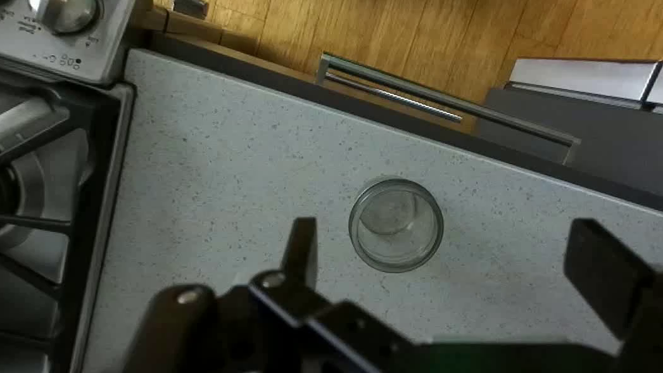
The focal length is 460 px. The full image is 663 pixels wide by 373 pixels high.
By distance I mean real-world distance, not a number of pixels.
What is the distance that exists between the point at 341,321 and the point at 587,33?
1504 millimetres

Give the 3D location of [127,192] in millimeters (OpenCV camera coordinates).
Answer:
(-205, 6, 478)

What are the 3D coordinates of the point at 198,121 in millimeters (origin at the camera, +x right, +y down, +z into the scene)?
(-129, -63, 460)

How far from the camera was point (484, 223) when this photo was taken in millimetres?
498

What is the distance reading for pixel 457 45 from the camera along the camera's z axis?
4.338ft

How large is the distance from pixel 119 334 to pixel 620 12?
147.5 centimetres

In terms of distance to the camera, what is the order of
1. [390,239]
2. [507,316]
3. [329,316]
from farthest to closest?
[507,316] → [390,239] → [329,316]

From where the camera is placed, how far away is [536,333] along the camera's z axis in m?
0.541

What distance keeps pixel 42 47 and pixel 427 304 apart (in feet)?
1.482

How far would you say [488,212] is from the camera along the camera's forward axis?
0.495m

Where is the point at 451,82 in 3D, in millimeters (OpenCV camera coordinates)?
(352, -305, 1352)

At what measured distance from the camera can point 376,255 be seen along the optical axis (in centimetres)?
45.2

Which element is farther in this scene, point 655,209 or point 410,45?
point 410,45

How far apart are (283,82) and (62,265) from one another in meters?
0.282

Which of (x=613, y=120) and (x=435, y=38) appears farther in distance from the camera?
(x=435, y=38)

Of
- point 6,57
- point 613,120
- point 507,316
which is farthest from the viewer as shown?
point 613,120

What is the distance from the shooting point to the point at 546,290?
1.720 feet

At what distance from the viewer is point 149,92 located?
1.479 ft

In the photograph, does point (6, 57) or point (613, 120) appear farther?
point (613, 120)

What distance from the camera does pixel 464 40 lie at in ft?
4.323

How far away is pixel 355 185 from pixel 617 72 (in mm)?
670

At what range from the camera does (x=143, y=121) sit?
45.8 centimetres

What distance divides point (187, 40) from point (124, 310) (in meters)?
0.300
